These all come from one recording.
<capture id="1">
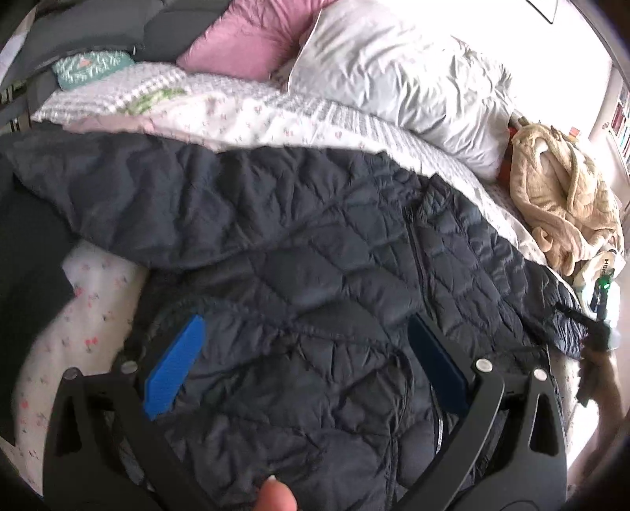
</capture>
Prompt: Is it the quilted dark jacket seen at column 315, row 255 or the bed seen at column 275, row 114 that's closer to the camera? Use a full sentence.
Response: Between the quilted dark jacket seen at column 315, row 255 and the bed seen at column 275, row 114, the one closer to the camera is the quilted dark jacket.

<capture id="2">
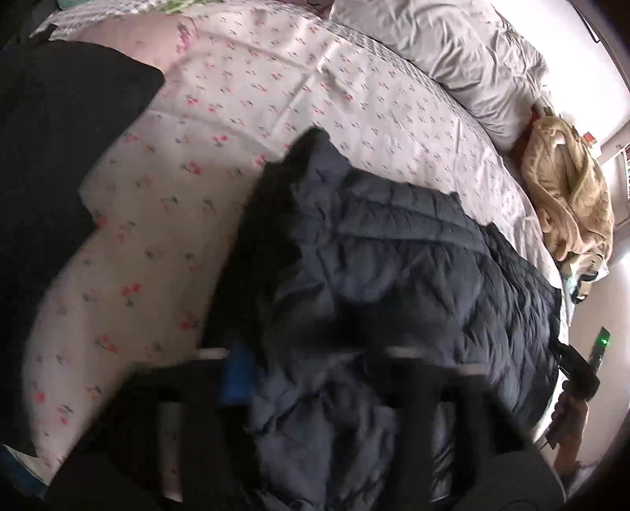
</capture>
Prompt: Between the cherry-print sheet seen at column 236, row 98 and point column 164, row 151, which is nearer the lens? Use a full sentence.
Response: Looking at point column 164, row 151 and the cherry-print sheet seen at column 236, row 98, what sits nearer the lens is point column 164, row 151.

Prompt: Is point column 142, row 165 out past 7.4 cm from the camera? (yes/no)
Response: yes

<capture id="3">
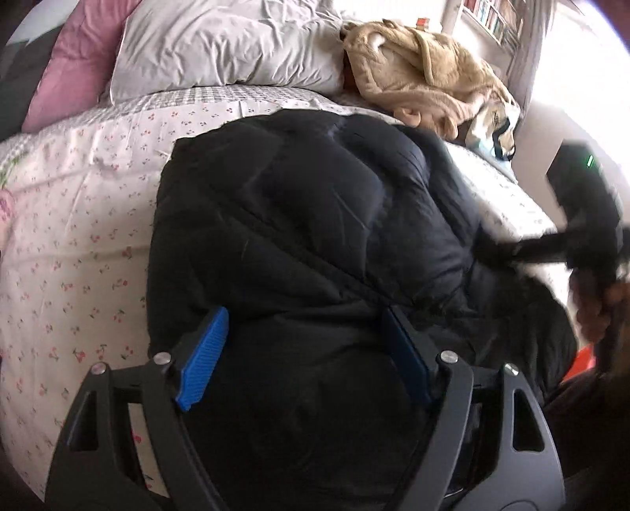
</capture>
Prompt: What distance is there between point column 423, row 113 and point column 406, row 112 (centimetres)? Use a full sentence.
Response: The real-world distance between point column 423, row 113 and point column 406, row 112 is approximately 5.5 cm.

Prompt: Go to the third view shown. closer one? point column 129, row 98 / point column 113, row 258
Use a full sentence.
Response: Out of point column 129, row 98 and point column 113, row 258, closest to the camera is point column 113, row 258.

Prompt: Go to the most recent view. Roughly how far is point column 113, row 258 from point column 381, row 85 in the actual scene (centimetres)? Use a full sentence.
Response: Going straight from point column 113, row 258 to point column 381, row 85 covers 91.9 cm.

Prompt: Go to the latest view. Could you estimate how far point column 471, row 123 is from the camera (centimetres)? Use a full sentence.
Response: From the lens, point column 471, row 123 is about 67.3 cm away.

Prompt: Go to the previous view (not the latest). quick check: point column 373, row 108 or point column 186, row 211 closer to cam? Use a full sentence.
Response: Weighing point column 373, row 108 against point column 186, row 211 for camera distance, the nearer is point column 186, row 211.

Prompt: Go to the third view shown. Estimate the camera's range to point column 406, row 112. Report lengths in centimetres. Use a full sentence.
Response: The estimated depth of point column 406, row 112 from the camera is 59.5 cm.

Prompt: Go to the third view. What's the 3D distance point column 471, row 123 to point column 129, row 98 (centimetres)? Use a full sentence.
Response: The vector from point column 471, row 123 to point column 129, row 98 has a length of 115.4 cm.

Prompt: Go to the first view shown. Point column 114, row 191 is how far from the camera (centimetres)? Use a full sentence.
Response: Relative to the camera, point column 114, row 191 sits at a depth of 17.5 cm.

